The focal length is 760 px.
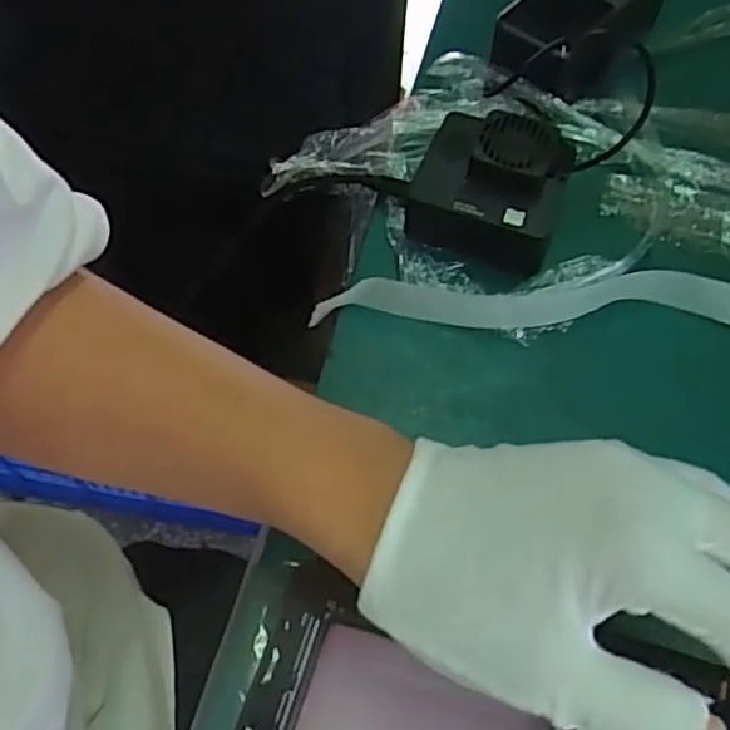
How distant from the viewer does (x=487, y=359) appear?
0.390 m

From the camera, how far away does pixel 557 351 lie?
392 mm

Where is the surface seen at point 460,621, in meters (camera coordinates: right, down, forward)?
(0.028, 0.074, 0.220)

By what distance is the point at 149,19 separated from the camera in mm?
814

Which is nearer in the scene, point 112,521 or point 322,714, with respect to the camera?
point 322,714

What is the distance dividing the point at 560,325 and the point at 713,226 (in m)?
0.121

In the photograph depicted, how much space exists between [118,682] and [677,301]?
34.6 cm

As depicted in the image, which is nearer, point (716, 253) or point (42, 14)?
point (716, 253)

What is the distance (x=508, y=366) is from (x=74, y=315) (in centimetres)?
21.2

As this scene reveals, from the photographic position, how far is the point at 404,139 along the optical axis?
0.455m

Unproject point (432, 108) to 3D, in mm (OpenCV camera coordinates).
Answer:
(40, -154, 457)

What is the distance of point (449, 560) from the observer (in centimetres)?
22.3

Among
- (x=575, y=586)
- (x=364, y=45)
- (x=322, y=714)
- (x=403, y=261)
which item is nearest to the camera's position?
(x=575, y=586)

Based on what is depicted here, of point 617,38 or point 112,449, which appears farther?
point 617,38

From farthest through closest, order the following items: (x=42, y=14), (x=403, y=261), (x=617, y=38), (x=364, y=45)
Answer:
(x=364, y=45) → (x=42, y=14) → (x=617, y=38) → (x=403, y=261)

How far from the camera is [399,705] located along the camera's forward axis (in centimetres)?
27.7

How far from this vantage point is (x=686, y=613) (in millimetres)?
219

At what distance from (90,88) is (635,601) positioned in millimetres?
888

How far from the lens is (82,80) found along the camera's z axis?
89.3cm

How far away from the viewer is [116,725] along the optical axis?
1.198 feet

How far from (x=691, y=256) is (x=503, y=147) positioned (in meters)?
0.123

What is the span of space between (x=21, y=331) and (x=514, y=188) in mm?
248

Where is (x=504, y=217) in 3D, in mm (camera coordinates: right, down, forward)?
(72, -76, 394)
